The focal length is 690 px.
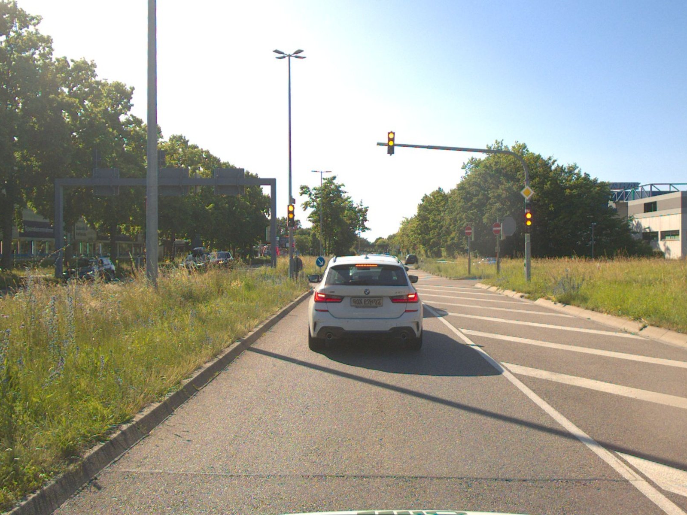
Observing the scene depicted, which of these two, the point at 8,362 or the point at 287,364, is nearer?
the point at 8,362

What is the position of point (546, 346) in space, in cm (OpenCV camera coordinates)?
(338, 142, 1142)

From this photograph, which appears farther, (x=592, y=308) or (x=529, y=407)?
(x=592, y=308)

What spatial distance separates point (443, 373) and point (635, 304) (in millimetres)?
9319

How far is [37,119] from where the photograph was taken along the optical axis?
4661 centimetres

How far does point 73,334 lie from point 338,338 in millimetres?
3849

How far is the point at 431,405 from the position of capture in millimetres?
7073

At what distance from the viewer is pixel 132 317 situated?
1040cm

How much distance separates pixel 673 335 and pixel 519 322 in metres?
3.73

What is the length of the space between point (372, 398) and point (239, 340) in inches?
173

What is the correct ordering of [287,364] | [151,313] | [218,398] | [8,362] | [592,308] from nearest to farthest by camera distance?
[8,362] < [218,398] < [287,364] < [151,313] < [592,308]

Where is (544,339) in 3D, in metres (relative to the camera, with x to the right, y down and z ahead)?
(3.70, 1.44, 12.59)

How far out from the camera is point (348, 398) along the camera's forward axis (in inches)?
293

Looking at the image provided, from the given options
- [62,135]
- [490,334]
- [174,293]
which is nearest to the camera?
[490,334]

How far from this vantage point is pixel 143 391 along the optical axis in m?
6.85

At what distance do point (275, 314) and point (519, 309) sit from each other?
7.29 meters

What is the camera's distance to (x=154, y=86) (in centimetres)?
1525

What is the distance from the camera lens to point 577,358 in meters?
10.3

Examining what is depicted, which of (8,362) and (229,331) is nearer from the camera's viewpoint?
(8,362)

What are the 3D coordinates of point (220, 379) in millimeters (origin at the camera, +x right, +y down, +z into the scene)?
(-1505, 1424, 8574)

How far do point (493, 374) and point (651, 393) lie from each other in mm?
1953

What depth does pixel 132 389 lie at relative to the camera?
22.2 ft

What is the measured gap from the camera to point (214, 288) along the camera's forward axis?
1827cm
